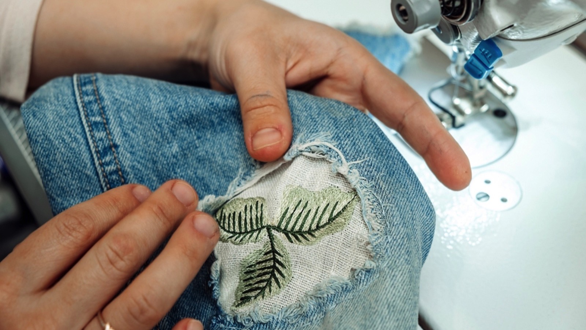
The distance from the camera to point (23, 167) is 40 centimetres.
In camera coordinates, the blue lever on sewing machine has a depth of 30 centimetres.
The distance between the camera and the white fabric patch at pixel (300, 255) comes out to 28 centimetres.
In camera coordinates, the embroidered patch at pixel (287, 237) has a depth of 29 centimetres.
